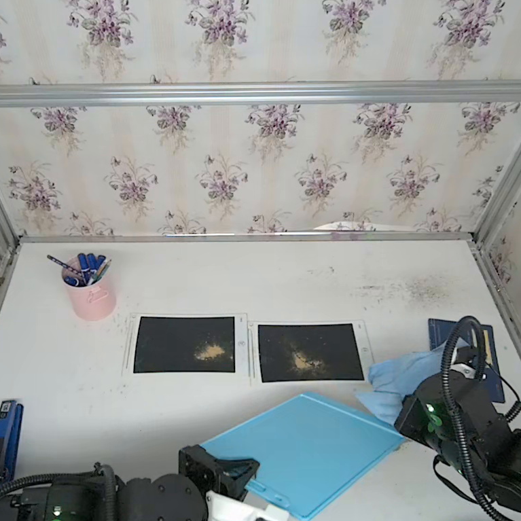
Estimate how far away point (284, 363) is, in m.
1.004
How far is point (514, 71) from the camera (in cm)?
96.8
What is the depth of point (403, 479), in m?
0.619
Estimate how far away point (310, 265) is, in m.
1.187
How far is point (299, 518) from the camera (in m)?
0.539
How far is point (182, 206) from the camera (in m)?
1.214
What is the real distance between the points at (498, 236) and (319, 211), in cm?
44.6
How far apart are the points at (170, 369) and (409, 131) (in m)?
0.715
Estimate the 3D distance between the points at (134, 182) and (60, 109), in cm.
22.5
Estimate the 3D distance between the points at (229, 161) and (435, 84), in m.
0.450
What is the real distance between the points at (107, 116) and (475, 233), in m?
0.943
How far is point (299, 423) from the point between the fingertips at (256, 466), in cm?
14.2
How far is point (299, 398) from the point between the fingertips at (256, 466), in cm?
22.2
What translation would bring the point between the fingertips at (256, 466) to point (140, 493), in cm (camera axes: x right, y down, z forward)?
-11.2, -4.6, -19.2
